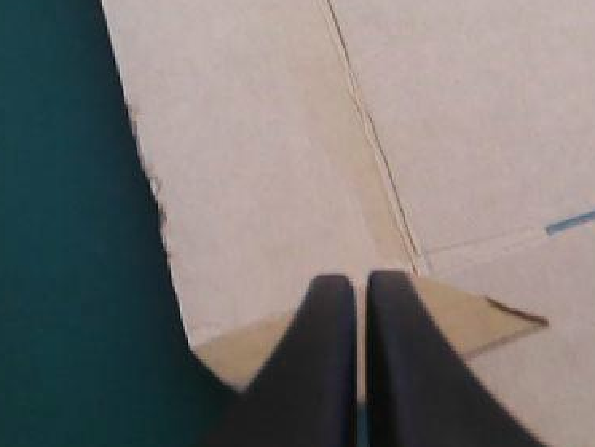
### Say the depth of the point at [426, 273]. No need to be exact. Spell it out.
three hundred twenty-five millimetres

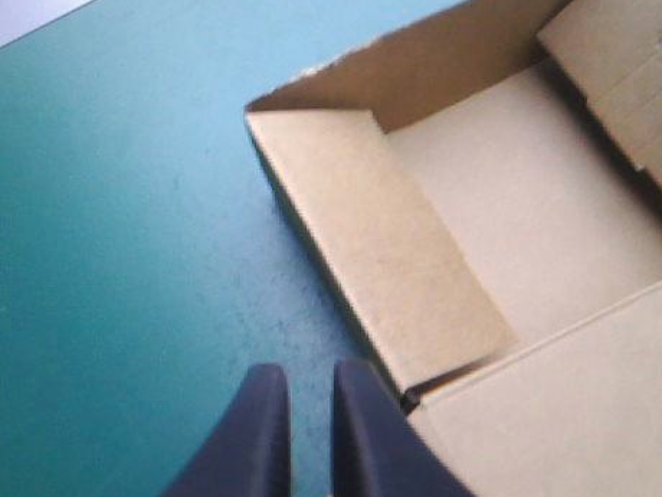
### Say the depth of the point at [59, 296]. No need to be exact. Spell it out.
four hundred sixty-four millimetres

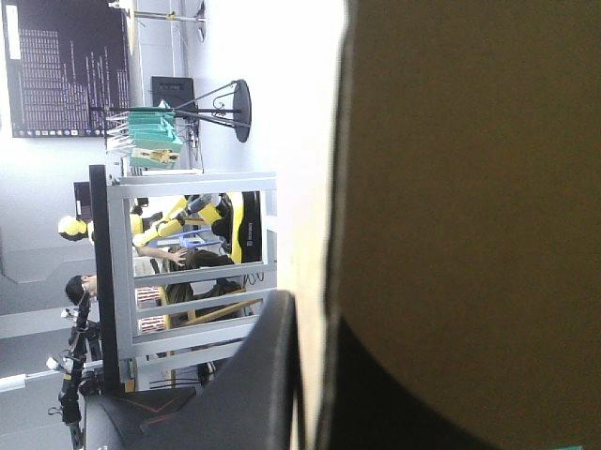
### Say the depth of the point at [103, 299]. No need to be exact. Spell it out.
one thousand five hundred eighty-seven millimetres

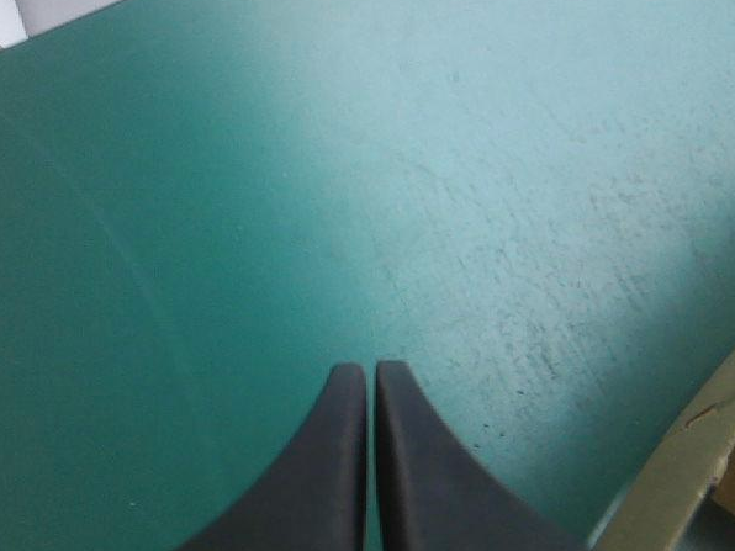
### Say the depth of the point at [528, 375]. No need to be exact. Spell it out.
three hundred seventy-nine millimetres

